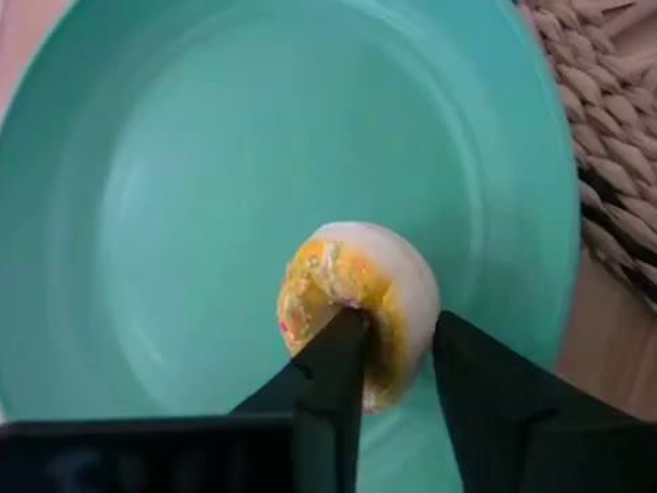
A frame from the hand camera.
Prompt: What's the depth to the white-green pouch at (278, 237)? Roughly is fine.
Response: Not in view.

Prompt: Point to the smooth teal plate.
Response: (140, 206)

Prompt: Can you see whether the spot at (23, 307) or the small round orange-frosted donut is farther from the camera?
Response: The spot at (23, 307).

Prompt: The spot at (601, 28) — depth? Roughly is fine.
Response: 11 cm.

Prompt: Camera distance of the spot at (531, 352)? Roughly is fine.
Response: 10 cm.

